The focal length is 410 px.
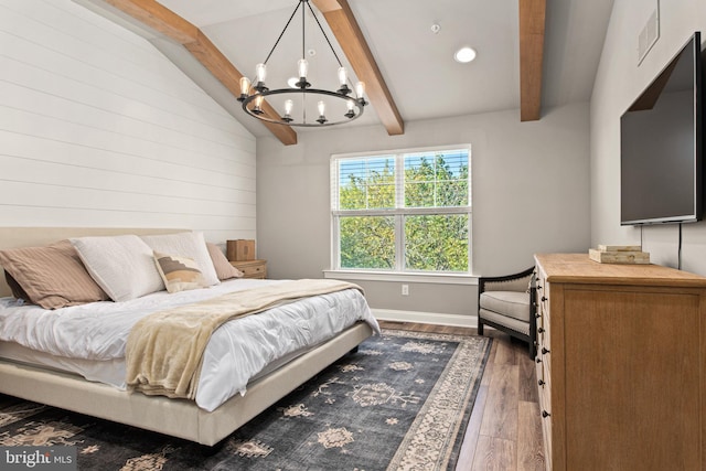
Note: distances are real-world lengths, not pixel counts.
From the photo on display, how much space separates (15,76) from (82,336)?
2.12 m

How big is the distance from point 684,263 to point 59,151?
4.12 m

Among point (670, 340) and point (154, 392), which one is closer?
point (670, 340)

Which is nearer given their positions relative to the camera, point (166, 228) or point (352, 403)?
point (352, 403)

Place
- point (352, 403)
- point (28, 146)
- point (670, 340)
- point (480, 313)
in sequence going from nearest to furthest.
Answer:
point (670, 340) < point (352, 403) < point (28, 146) < point (480, 313)

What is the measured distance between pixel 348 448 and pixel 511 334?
2.23 meters

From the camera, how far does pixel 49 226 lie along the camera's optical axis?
10.5 ft

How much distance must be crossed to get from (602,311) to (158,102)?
4.29 metres

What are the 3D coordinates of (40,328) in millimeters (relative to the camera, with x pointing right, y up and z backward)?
(-1818, -539, -2402)

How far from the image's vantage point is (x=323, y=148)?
211 inches

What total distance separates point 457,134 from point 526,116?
0.75 m

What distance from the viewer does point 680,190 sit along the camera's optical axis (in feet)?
5.27

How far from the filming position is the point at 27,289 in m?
2.63

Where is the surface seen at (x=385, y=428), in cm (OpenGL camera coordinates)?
(18, -107, -229)

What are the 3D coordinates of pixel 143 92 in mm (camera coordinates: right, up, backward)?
(-2049, 1406, -4051)

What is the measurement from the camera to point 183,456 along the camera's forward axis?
6.56 ft

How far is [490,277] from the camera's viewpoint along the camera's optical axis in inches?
176

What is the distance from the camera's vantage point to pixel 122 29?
12.7 feet

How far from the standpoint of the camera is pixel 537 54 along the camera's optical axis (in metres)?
3.34

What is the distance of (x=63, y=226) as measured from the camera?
3322mm

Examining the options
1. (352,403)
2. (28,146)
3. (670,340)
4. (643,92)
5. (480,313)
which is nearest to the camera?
(670,340)

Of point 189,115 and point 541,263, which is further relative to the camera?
point 189,115

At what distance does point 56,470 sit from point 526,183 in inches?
173
